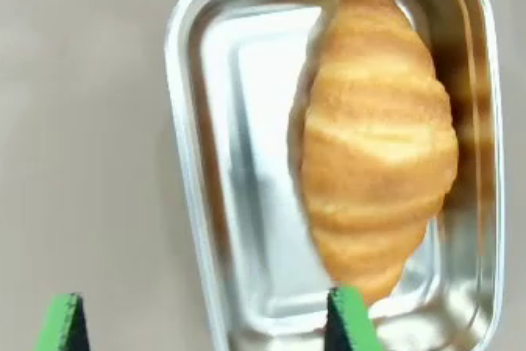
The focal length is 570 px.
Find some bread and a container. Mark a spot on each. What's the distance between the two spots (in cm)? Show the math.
Bread: pixel (375, 155), depth ≈ 22.0 cm
Container: pixel (241, 24), depth ≈ 25.3 cm
Difference in the image plane ≈ 8.0 cm
Depth difference = 25.3 - 22.0 = 3.3 cm
Distance = sqrt(difference in the image plane^2 + depth difference^2) = sqrt(8.0^2 + 3.3^2) = 8.7 cm
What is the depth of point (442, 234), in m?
0.273
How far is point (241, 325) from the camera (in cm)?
28.0
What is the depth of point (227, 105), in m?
0.262
